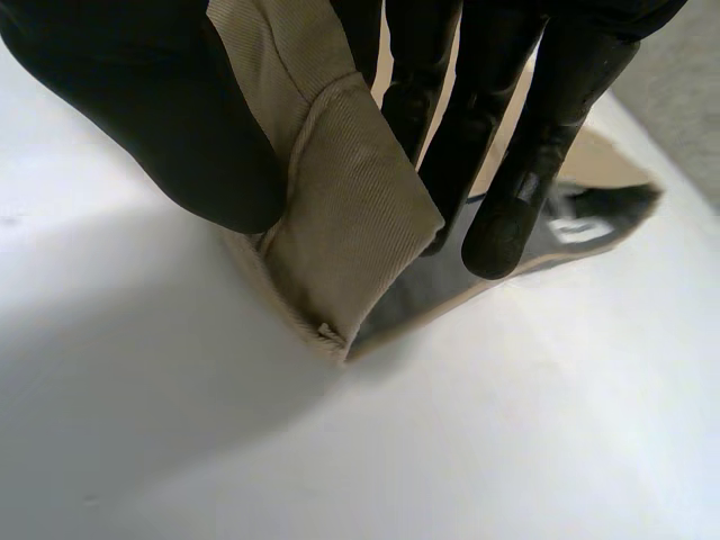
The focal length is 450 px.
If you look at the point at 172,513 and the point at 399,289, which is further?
the point at 399,289

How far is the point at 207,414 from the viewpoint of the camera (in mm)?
117

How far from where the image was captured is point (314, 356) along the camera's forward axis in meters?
0.143

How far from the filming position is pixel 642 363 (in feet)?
0.819

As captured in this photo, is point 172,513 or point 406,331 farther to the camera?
point 406,331

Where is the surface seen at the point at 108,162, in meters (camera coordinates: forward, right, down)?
(0.143, -0.080, -0.034)

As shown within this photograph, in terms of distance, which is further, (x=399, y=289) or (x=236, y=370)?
(x=399, y=289)

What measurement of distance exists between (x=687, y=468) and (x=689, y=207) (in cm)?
40.9

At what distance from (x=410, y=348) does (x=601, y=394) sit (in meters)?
0.114

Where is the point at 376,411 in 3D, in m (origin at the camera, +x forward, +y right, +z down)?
(0.144, 0.007, 0.047)

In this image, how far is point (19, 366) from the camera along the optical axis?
10.2cm

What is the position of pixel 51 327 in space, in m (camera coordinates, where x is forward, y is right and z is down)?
(0.109, -0.076, 0.015)

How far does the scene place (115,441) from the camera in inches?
4.07

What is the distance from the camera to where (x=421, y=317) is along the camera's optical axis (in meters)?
0.177

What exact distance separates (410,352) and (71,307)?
0.357 ft

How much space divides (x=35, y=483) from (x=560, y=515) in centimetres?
16.4

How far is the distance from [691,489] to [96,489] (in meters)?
0.250

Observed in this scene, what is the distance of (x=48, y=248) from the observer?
120 millimetres

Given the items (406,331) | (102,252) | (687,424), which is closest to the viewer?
(102,252)

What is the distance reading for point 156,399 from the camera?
4.45 inches

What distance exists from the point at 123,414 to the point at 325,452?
0.181 ft

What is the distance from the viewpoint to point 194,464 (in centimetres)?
10.9

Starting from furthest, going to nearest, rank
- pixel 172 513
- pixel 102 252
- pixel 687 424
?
pixel 687 424 → pixel 102 252 → pixel 172 513
